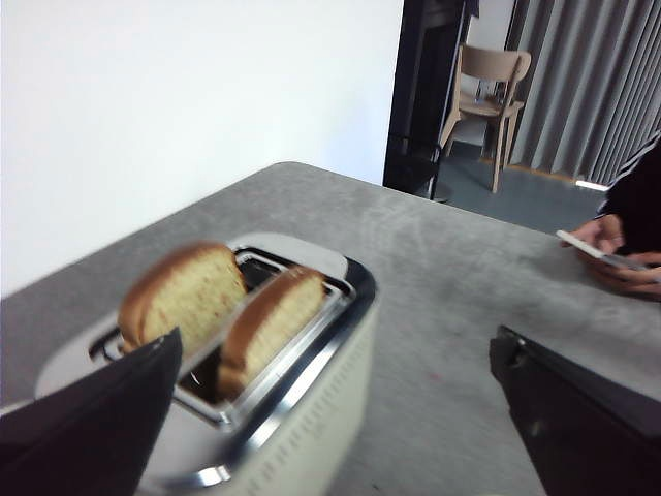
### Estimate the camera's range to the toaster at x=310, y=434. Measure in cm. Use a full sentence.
The estimated depth of the toaster at x=310, y=434 from the camera is 33.8 cm.

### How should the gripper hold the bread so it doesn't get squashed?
Gently, with a light grip

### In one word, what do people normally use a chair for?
Sitting

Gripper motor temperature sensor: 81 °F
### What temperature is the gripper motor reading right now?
81 °F

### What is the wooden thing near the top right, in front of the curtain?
A wooden chair

